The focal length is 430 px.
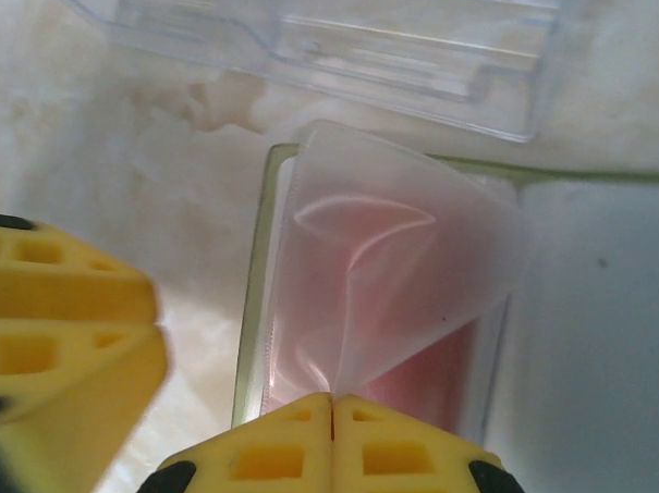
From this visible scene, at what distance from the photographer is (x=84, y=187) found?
208 mm

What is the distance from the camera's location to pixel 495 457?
65 mm

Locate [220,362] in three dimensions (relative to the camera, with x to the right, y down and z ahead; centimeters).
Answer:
(-4.2, 4.5, 16.5)

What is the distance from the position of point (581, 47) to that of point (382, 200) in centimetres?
6.8

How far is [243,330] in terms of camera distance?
161mm

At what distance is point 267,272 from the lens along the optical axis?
0.16 metres

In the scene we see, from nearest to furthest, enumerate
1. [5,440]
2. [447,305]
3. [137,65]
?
1. [5,440]
2. [447,305]
3. [137,65]

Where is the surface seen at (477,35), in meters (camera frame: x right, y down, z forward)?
(0.045, -0.064, 0.130)

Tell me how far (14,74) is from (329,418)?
0.28 m

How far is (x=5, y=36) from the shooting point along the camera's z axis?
0.814ft

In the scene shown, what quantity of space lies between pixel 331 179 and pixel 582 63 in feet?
0.25

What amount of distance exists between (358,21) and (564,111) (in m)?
0.07

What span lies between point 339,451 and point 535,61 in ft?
0.38

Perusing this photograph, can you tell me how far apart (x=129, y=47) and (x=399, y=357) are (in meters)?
0.19

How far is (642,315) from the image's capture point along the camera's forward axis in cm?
10.5

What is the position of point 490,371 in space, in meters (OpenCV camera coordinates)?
(0.044, 0.034, 0.116)

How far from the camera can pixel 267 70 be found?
0.16m

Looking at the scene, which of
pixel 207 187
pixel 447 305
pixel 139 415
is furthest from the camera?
pixel 207 187

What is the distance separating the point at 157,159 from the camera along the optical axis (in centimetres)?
18.7

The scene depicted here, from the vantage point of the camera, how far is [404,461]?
71 millimetres

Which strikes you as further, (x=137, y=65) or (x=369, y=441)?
(x=137, y=65)

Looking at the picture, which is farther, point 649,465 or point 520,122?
point 520,122

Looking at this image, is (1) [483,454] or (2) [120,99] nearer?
(1) [483,454]
